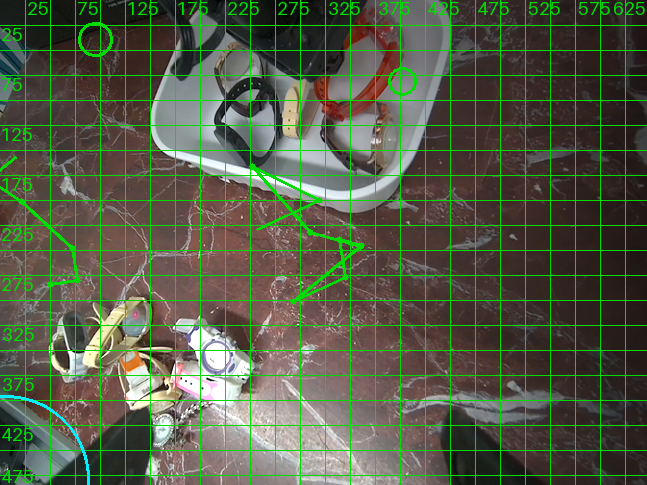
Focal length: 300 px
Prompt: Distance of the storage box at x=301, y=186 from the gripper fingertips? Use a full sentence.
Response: Right now, the storage box at x=301, y=186 is 15.7 cm from the gripper tips.

